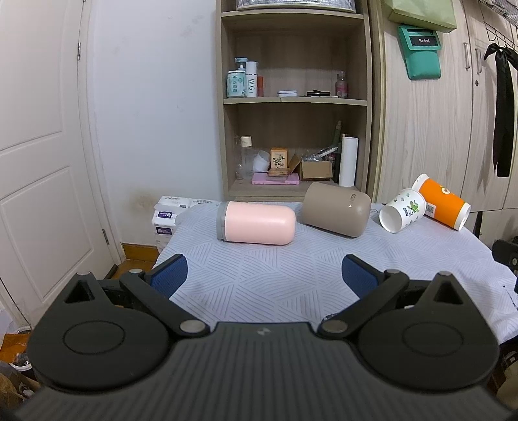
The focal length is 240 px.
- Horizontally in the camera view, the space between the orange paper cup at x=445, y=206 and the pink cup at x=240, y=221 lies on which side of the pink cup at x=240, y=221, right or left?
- right
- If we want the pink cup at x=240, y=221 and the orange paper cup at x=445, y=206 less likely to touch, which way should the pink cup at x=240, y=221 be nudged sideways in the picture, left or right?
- left
